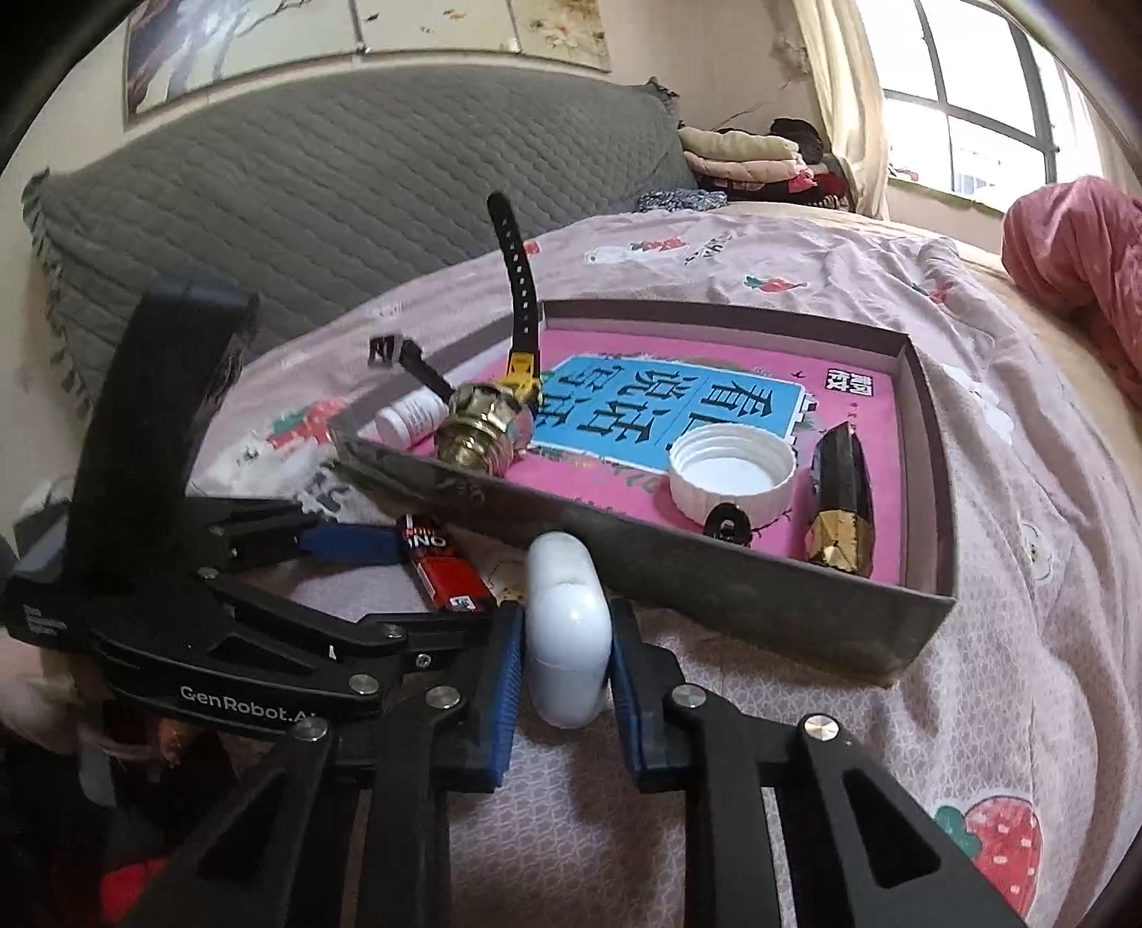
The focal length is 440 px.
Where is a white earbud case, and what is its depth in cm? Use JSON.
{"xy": [568, 643], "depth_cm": 9.9}
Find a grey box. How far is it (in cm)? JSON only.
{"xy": [714, 572], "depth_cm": 11.6}
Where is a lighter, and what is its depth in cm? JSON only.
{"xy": [447, 575], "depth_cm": 16.3}
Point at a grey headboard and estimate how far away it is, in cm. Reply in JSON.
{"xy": [322, 186], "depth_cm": 54.3}
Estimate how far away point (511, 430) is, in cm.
19.4
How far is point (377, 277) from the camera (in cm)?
68.4
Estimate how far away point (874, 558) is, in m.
0.127
